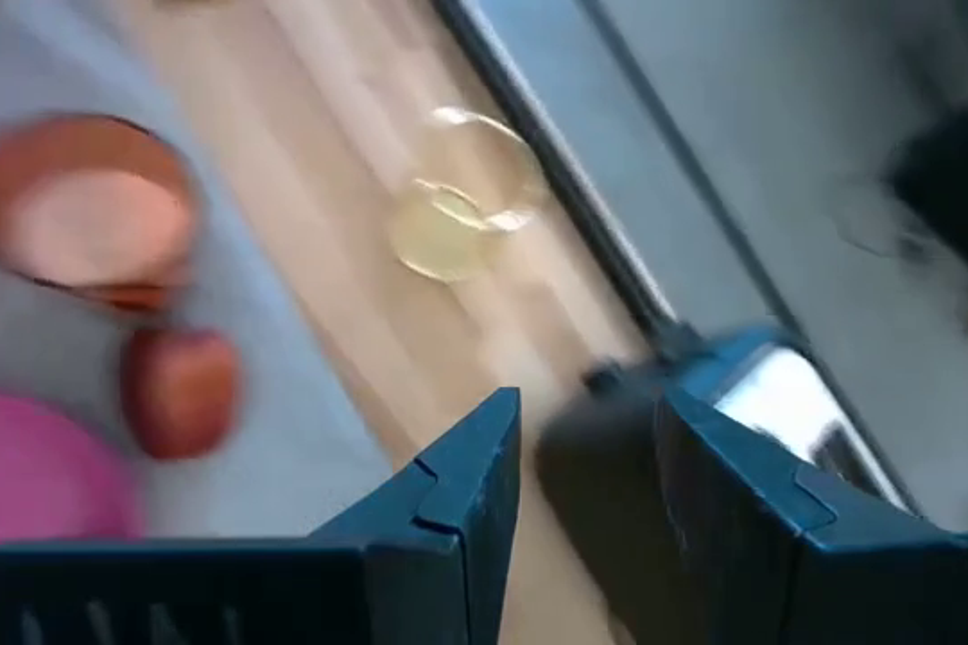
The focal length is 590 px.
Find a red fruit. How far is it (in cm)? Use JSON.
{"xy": [181, 378], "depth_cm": 30.5}
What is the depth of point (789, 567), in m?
0.063
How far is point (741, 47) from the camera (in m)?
2.020
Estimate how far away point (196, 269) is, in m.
0.376
